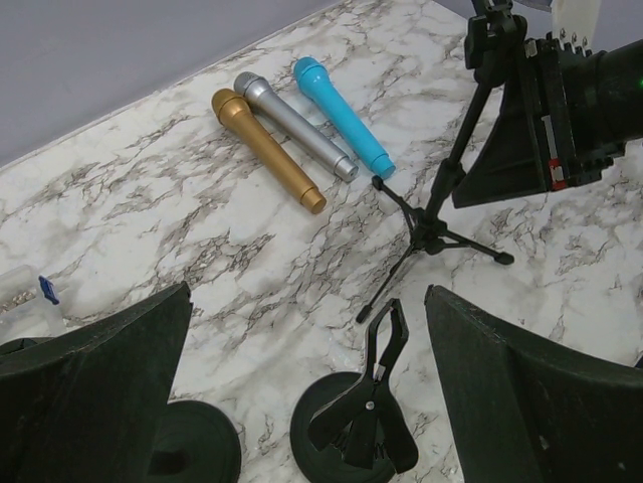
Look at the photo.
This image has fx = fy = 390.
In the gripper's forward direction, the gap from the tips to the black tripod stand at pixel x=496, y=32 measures 17.2 centimeters.
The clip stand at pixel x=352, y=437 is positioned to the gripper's right.
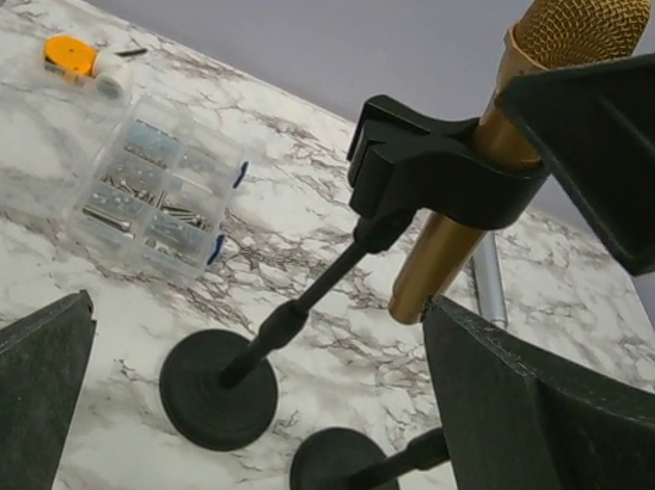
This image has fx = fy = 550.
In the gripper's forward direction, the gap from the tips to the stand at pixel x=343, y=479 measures 6.6 centimeters.
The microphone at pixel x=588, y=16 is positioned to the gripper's right.
